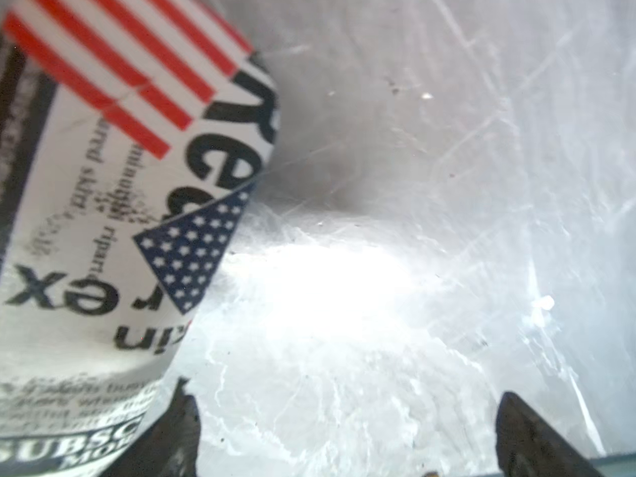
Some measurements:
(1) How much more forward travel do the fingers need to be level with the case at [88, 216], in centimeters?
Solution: 1.1 centimeters
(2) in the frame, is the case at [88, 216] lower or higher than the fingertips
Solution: higher
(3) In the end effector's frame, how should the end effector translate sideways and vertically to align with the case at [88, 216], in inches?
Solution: left 2.5 inches, up 2.0 inches
